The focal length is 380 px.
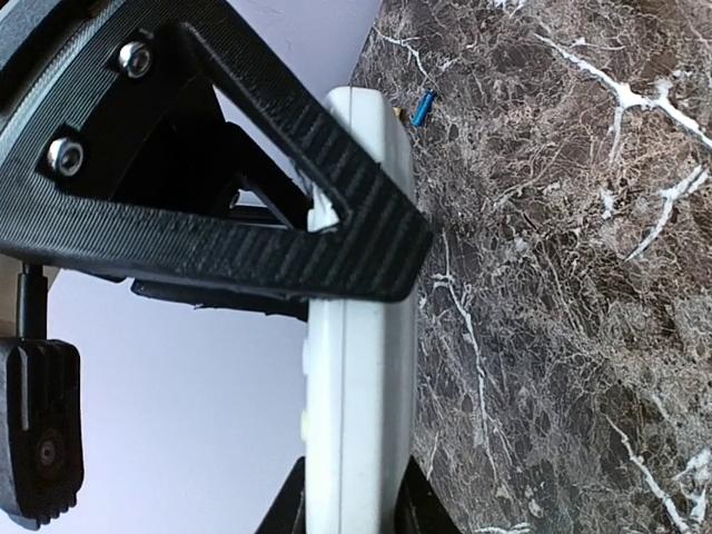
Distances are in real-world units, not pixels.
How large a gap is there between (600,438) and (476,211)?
0.20m

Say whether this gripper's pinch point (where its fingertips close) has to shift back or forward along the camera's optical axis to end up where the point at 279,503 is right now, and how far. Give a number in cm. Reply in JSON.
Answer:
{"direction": "back", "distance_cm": 2.4}

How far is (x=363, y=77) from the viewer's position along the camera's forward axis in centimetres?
51.6

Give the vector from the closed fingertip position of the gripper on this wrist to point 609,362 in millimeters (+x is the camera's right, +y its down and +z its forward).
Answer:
(157, 3, 97)

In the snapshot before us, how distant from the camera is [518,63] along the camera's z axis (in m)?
0.25

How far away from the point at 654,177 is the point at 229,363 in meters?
0.65

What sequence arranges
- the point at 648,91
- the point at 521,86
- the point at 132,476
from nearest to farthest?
the point at 648,91 → the point at 521,86 → the point at 132,476

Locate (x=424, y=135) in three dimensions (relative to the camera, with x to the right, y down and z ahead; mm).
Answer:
(82, -140, 379)

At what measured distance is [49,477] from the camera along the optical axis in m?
0.08

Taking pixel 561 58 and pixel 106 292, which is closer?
pixel 561 58

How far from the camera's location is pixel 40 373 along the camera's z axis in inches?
3.19

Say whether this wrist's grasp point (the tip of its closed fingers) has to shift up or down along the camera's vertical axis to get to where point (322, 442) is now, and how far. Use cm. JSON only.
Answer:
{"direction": "up", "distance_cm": 2.5}

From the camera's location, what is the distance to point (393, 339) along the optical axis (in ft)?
0.21

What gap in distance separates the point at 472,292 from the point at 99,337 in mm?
614

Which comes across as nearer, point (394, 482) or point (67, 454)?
point (394, 482)

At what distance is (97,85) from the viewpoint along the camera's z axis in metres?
0.05

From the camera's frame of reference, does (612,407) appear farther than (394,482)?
Yes

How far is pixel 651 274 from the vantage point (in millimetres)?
167

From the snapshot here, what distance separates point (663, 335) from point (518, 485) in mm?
162

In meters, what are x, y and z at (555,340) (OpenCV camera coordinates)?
(0.142, 0.049, 0.230)

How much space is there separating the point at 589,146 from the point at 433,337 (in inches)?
8.94

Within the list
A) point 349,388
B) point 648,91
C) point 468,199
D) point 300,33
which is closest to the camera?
point 349,388

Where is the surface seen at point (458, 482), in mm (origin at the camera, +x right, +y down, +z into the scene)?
(104, 198, 306)

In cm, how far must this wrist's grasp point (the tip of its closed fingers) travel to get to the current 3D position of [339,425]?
4.3

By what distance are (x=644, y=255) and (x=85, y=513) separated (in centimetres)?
71.1

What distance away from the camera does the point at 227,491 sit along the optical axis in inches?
19.80

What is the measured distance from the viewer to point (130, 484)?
17.87 inches
